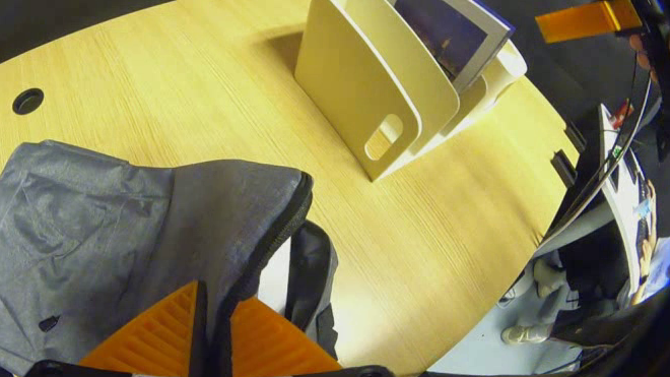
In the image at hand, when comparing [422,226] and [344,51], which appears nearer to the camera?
[344,51]

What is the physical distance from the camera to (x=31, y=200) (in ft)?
0.763

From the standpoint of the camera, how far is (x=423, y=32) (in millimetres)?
385

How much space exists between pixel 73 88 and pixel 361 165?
44.1cm

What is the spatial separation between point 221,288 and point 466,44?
0.400 metres

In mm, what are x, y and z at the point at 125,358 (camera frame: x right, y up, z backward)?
(-55, -61, -71)

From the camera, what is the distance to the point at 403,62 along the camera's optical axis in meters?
0.398

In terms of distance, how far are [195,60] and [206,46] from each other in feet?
0.143

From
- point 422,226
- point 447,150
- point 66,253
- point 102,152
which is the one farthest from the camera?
point 447,150

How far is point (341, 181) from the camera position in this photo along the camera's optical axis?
42.6 cm

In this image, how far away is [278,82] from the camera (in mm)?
460

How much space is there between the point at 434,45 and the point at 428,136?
13.8 centimetres

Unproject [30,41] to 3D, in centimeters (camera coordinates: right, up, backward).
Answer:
(-48.1, 28.8, -30.7)

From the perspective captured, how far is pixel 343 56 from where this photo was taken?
0.364 meters

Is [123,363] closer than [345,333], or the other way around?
[123,363]

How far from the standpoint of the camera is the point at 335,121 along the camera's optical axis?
0.449 metres

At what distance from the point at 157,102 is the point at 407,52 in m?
0.346

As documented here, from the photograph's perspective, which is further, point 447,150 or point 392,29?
point 447,150

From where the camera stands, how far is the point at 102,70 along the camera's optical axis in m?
0.365

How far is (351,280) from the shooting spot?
377 mm

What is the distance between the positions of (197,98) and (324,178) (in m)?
0.214

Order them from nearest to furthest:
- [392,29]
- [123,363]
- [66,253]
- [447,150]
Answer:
1. [123,363]
2. [66,253]
3. [392,29]
4. [447,150]

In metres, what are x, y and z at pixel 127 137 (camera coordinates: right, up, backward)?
(-0.257, 0.072, -0.342)
